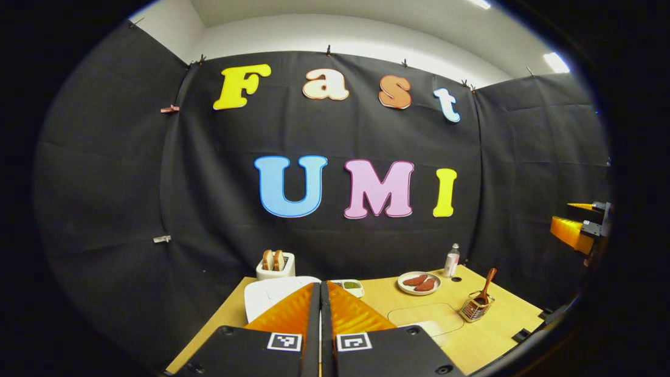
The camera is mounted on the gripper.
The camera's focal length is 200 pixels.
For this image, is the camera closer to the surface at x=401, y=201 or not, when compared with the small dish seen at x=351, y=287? no
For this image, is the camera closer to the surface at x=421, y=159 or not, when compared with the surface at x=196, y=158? no
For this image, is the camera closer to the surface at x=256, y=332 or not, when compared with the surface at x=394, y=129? yes
